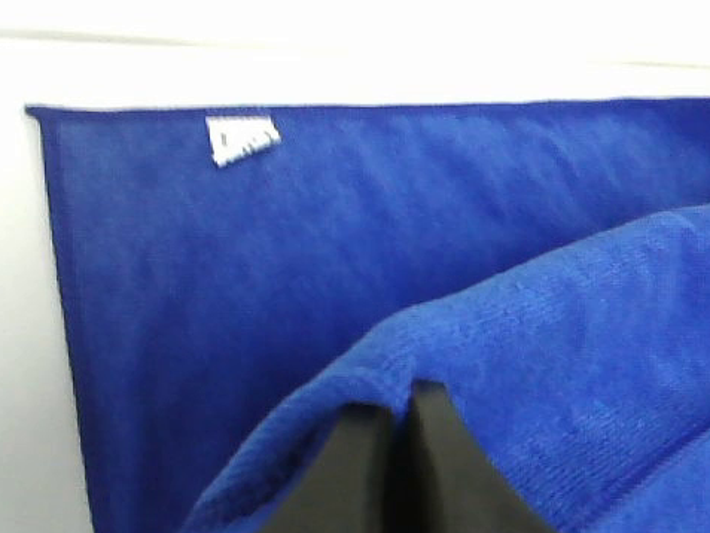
Pick the nearer of the spot at pixel (66, 295) and the spot at pixel (363, 483). Answer: The spot at pixel (363, 483).
From this vantage point, how far off is the spot at pixel (417, 515)? Answer: 91 millimeters.
Which is further off, the spot at pixel (5, 500) or the spot at pixel (383, 432)? Answer: The spot at pixel (5, 500).
What distance is the spot at pixel (180, 151) from the camera at? Answer: 274 millimeters.
How far apart are the spot at pixel (383, 432) and the spot at pixel (363, 483) in real space, point to point? Answer: 14 millimeters.
From the camera, how far is the spot at pixel (532, 52)? Answer: 365 millimeters.
